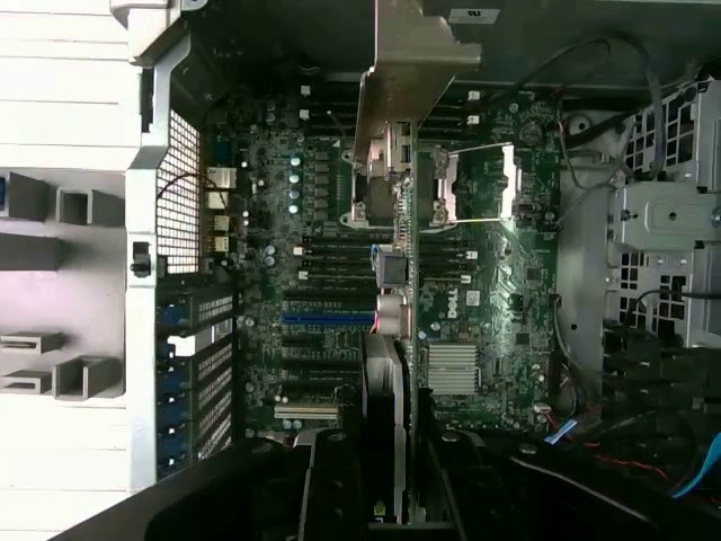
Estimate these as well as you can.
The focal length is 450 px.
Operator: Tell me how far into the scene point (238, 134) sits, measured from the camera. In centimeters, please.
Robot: Its depth is about 38.9 centimeters.
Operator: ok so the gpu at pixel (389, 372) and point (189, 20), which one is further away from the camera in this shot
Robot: That's point (189, 20).
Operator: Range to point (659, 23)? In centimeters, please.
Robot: I'd say 28.2 centimeters.
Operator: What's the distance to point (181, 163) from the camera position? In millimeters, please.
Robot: I'd say 317 millimeters.
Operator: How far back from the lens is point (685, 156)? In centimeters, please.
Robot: Around 32.8 centimeters.
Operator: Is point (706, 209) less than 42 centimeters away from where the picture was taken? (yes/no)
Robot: Yes.
